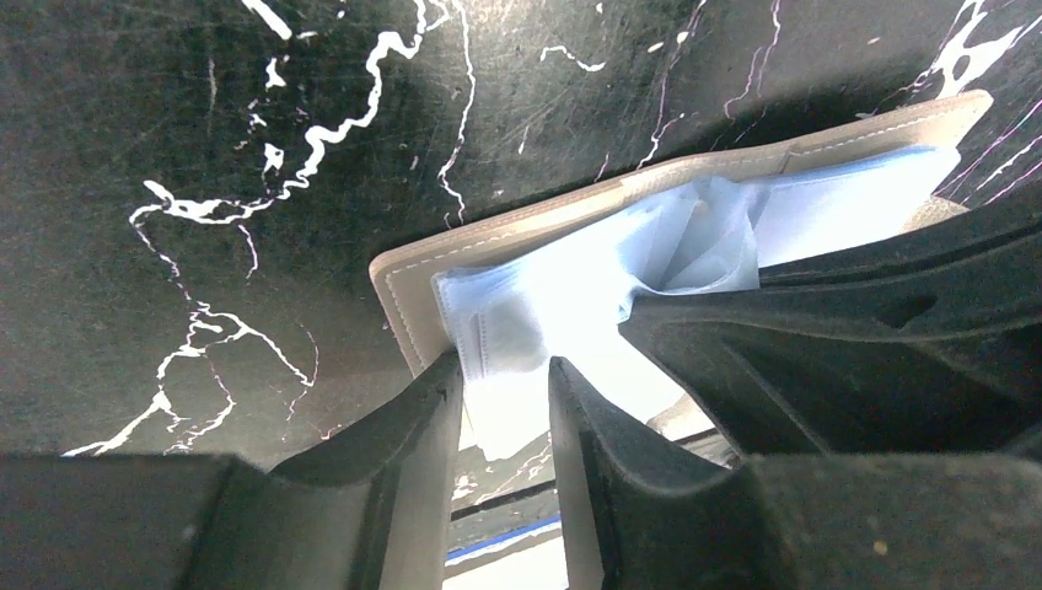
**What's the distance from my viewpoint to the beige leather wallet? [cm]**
Maybe 11.4 cm.

